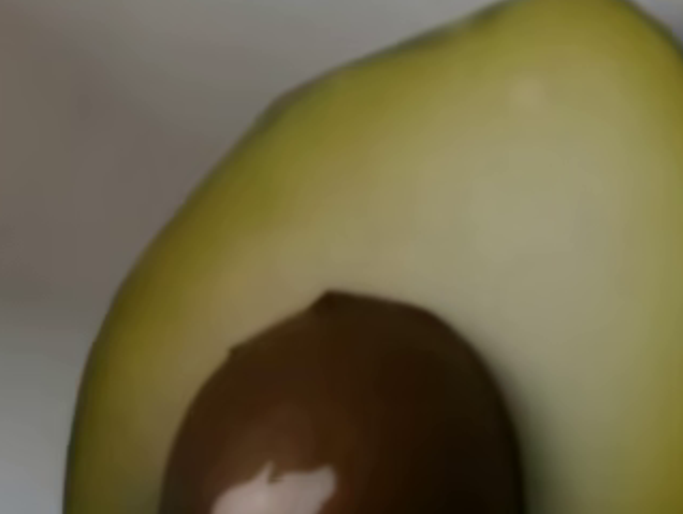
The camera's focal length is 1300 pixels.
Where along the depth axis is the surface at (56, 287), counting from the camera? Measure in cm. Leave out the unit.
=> 16.8
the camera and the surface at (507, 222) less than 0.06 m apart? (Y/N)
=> N.
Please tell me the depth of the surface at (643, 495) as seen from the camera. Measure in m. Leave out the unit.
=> 0.115
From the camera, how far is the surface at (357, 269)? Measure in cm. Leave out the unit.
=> 12.3
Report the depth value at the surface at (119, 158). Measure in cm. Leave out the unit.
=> 15.8
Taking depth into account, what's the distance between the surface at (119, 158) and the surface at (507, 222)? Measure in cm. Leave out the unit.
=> 5.9
